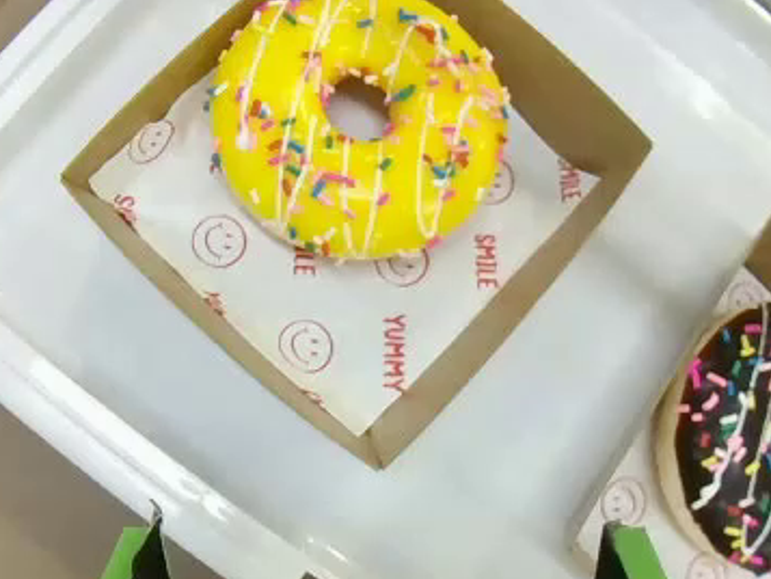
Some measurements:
between the brown cardboard box located at x=577, y=119 and the yellow donut, the smaller one irl is the yellow donut.
Left/right direction to push the yellow donut to the brown cardboard box located at x=577, y=119: right.
